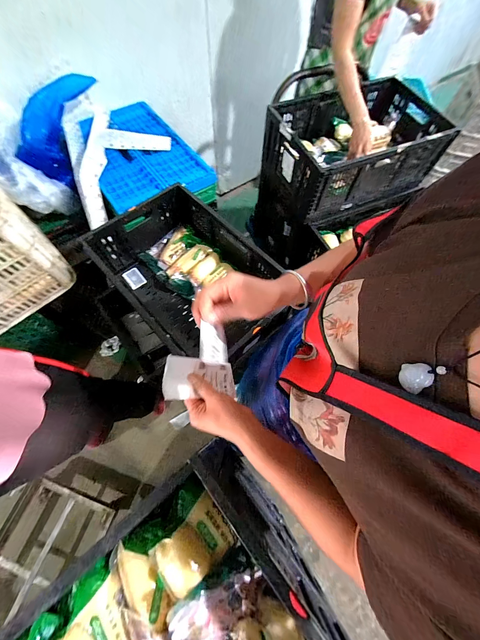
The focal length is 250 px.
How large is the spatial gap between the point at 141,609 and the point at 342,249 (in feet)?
2.171

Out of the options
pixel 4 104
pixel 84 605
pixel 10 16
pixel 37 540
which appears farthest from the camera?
pixel 37 540

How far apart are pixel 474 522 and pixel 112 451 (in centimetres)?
139.9

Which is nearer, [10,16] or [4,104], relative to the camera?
[10,16]

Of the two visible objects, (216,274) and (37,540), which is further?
(37,540)

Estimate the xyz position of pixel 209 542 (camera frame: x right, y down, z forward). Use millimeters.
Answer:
(-51, 374, 414)

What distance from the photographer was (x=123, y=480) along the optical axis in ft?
3.976

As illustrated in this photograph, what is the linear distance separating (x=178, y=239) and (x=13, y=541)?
141.2cm

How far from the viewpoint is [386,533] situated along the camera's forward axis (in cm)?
17.6

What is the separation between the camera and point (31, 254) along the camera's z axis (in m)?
0.726

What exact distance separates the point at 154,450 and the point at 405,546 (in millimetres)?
1267

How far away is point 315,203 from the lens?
895 millimetres

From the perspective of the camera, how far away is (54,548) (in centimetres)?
108.0

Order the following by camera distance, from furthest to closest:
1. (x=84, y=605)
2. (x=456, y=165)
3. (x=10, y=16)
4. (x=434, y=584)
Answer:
1. (x=456, y=165)
2. (x=10, y=16)
3. (x=84, y=605)
4. (x=434, y=584)

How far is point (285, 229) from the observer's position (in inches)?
45.65

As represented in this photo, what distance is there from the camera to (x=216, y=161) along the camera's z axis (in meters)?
1.856

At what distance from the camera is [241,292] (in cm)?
32.5

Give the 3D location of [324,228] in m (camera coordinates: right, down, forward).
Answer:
(0.357, -0.388, 1.039)

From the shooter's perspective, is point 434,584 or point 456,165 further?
point 456,165

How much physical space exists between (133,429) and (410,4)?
6.684 feet

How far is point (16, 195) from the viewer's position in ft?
2.812

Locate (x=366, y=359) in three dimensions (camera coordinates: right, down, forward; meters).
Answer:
(0.114, 0.035, 0.222)

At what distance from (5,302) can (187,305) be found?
0.561m
